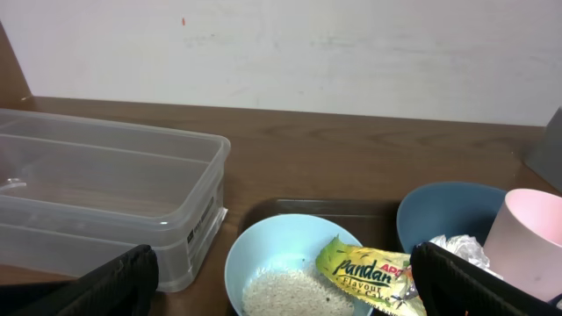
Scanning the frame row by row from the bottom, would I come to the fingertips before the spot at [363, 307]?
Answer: no
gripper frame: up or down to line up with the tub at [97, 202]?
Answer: down
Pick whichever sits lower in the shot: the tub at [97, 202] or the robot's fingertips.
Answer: the robot's fingertips
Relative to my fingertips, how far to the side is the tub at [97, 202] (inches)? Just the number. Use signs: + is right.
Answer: -9
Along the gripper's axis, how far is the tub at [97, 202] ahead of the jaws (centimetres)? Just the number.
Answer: 22
